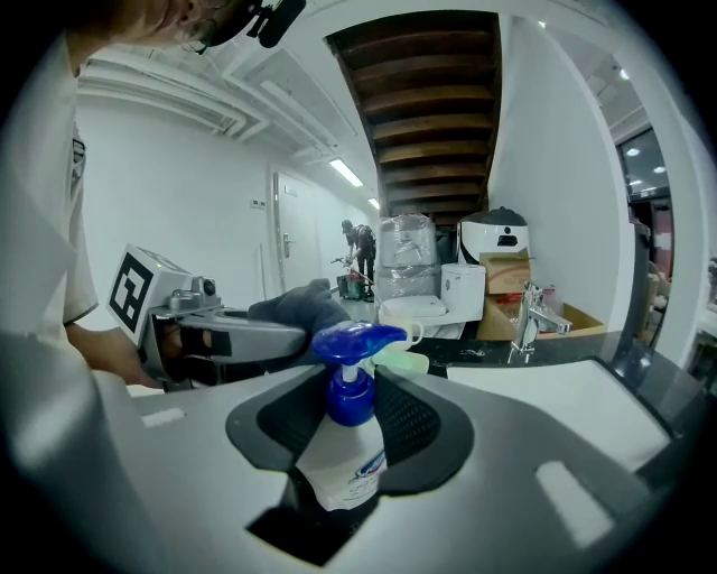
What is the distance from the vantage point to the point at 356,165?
269.7cm

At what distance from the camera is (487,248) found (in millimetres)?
1008

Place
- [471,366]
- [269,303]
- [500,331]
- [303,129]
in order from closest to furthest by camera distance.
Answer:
[269,303] → [471,366] → [500,331] → [303,129]

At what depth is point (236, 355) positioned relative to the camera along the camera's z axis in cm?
10.4

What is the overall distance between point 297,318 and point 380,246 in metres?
1.354

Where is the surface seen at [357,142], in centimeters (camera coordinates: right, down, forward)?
(1.7, -200.1, 202.2)

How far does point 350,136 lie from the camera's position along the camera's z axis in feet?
6.149

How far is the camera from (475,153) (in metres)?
1.207

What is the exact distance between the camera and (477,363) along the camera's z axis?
0.312m

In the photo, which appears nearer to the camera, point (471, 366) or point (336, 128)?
point (471, 366)

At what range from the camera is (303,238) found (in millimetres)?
2489

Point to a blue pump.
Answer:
[356,339]

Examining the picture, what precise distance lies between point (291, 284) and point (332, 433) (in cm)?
227.2

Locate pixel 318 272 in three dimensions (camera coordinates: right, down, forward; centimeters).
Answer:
(-65.9, -17.1, 288.8)

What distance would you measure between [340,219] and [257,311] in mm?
3667

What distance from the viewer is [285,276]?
7.120ft

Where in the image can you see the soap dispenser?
(346,450)

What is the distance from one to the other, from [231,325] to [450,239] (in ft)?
6.808

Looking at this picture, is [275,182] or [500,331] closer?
[500,331]
